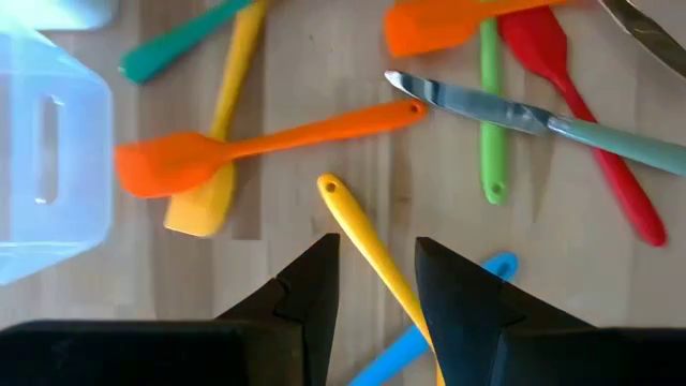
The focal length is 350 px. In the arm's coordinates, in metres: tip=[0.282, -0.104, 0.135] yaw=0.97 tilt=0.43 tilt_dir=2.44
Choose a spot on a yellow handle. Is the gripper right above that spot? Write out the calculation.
Yellow handle: at (370, 252)
Where the gripper would land: (353, 239)
Error right in the image ≈ 0.011 m
Error up in the image ≈ -0.008 m
Image right, in the arm's axes = (cos(yaw), sin(yaw)) = (cos(0.97), sin(0.97)) = (0.565, 0.825)
Image up, in the arm's axes = (-sin(yaw), cos(yaw)) = (-0.825, 0.565)
Move = error right × image right + error up × image up = 0.011 × (0.565, 0.825) + (-0.008) × (-0.825, 0.565) = (0.013, 0.005) m
Goal = tip + move = (0.282, -0.104) + (0.013, 0.005) = (0.295, -0.099) m
Length of the move = √(0.013² + 0.005²) = 0.014 m
Lined up (within 0.02 m)? 0.014 < 0.02, so yes
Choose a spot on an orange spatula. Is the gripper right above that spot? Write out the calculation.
Orange spatula: at (214, 150)
Where the gripper would land: (353, 239)
Error right in the image ≈ -0.091 m
Error up in the image ≈ 0.059 m
Image right, in the arm's axes = (cos(yaw), sin(yaw)) = (cos(0.97), sin(0.97)) = (0.565, 0.825)
Image up, in the arm's axes = (-sin(yaw), cos(yaw)) = (-0.825, 0.565)
Move = error right × image right + error up × image up = -0.091 × (0.565, 0.825) + 0.059 × (-0.825, 0.565) = (-0.100, -0.042) m
Goal = tip + move = (0.282, -0.104) + (-0.100, -0.042) = (0.182, -0.146) m
Length of the move = √((-0.100)² + (-0.042)²) = 0.108 m
Lined up (within 0.02 m)? 0.108 ≥ 0.02, so no
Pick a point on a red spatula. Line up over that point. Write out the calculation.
Red spatula: at (578, 107)
Where the gripper would land: (353, 239)
Error right in the image ≈ 0.157 m
Error up in the image ≈ 0.091 m
Image right, in the arm's axes = (cos(yaw), sin(yaw)) = (cos(0.97), sin(0.97)) = (0.565, 0.825)
Image up, in the arm's axes = (-sin(yaw), cos(yaw)) = (-0.825, 0.565)
Move = error right × image right + error up × image up = 0.157 × (0.565, 0.825) + 0.091 × (-0.825, 0.565) = (0.014, 0.181) m
Goal = tip + move = (0.282, -0.104) + (0.014, 0.181) = (0.296, 0.077) m
Length of the move = √(0.014² + 0.181²) = 0.182 m
Lined up to begin with (within 0.02 m)? 0.182 ≥ 0.02, so no
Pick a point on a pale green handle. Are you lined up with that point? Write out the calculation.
Pale green handle: at (616, 143)
Where the gripper would land: (353, 239)
Error right in the image ≈ 0.177 m
Error up in the image ≈ 0.063 m
Image right, in the arm's axes = (cos(yaw), sin(yaw)) = (cos(0.97), sin(0.97)) = (0.565, 0.825)
Image up, in the arm's axes = (-sin(yaw), cos(yaw)) = (-0.825, 0.565)
Move = error right × image right + error up × image up = 0.177 × (0.565, 0.825) + 0.063 × (-0.825, 0.565) = (0.048, 0.182) m
Goal = tip + move = (0.282, -0.104) + (0.048, 0.182) = (0.330, 0.078) m
Length of the move = √(0.048² + 0.182²) = 0.188 m
Lined up (within 0.02 m)? 0.188 ≥ 0.02, so no
